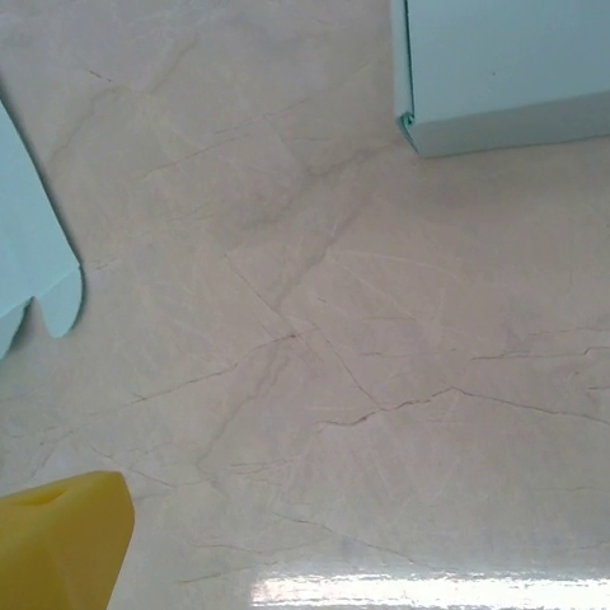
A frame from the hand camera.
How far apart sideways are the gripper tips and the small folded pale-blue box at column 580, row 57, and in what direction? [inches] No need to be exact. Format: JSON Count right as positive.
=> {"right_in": 3}
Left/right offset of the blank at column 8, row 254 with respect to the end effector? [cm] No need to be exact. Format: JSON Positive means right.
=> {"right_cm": -23}
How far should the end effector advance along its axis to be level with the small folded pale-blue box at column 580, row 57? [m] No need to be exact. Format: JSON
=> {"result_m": 0.14}
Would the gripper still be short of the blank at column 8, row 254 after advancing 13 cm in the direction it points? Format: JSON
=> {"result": true}
